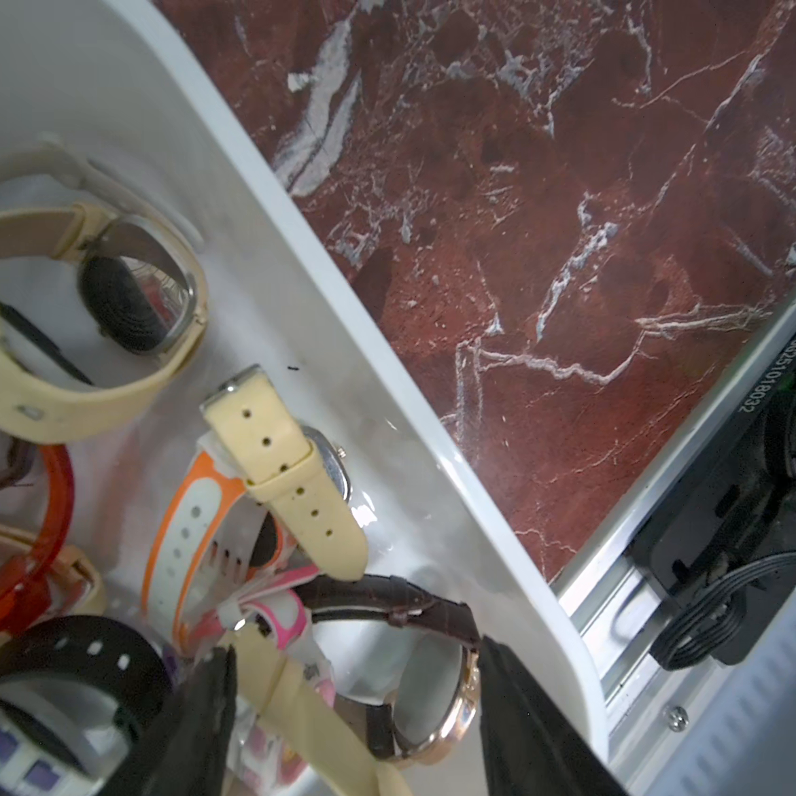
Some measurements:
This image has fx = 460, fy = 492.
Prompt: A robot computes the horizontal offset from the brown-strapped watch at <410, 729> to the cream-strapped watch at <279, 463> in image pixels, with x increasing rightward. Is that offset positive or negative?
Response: negative

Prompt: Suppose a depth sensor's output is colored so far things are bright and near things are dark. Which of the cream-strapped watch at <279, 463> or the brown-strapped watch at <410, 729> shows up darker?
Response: the cream-strapped watch

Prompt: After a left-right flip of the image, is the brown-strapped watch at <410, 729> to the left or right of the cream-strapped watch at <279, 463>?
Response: left

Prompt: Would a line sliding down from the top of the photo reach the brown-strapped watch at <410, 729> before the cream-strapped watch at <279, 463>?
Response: no

